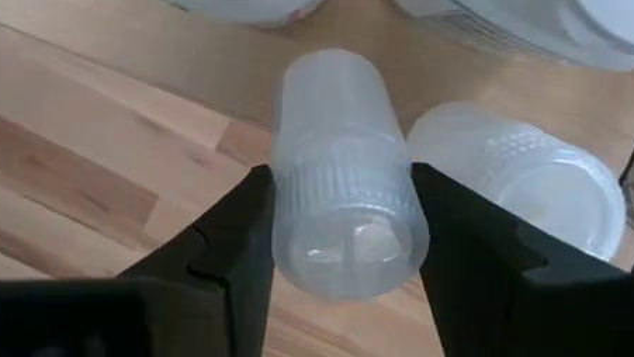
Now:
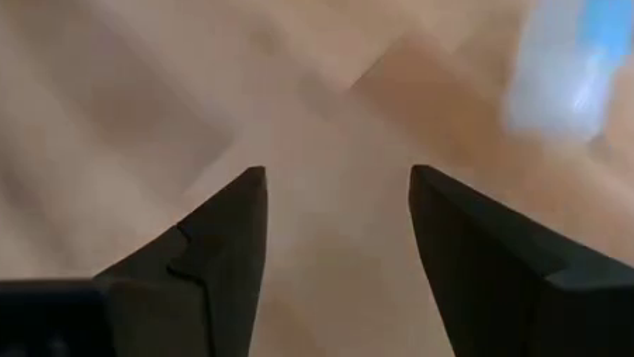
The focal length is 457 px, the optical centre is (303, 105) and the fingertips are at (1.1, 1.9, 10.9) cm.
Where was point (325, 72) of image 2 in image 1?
[198, 146]
